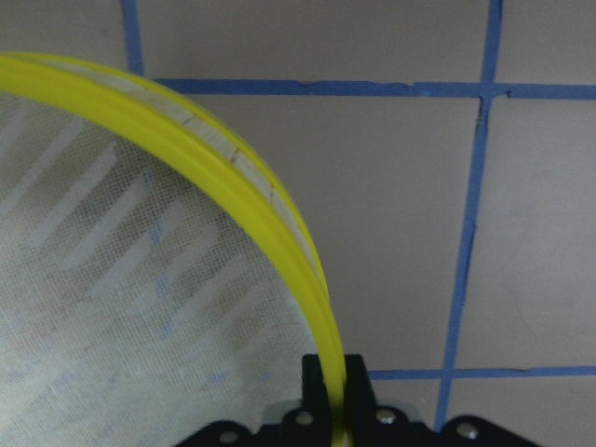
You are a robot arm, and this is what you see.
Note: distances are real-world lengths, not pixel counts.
Quick check: how far is the point at x=223, y=142 from the point at x=104, y=362? Roughly is fine. 111 millimeters
Which is nearer to the camera, would you say: the point at x=104, y=362 or the point at x=228, y=31? the point at x=104, y=362
Which is the more faraway one, the point at x=373, y=330 or the point at x=381, y=156? the point at x=373, y=330
Figure out the depth difference between the point at x=345, y=292 and the closer point at x=246, y=161
Roughly is fine. 228 millimeters
the depth at the point at x=223, y=142? Roughly is fine. 117 millimeters
Let me check the distance from the point at x=345, y=292 to the point at x=373, y=330. Roughly is fine. 44 millimeters
